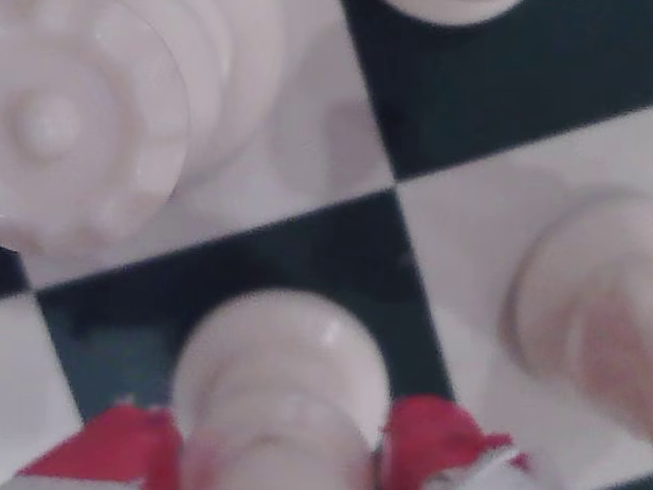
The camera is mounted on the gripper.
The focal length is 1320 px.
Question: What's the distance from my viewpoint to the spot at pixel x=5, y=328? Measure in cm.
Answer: ~12.9cm

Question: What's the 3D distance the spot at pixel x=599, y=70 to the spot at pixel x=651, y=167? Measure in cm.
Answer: ~1.1cm

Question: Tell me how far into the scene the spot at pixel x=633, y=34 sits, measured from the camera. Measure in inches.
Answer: ~4.8in

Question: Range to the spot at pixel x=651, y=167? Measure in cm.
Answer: ~12.5cm

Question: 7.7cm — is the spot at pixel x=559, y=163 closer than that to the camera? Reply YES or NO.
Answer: NO

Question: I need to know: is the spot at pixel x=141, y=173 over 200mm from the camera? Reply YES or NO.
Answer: NO

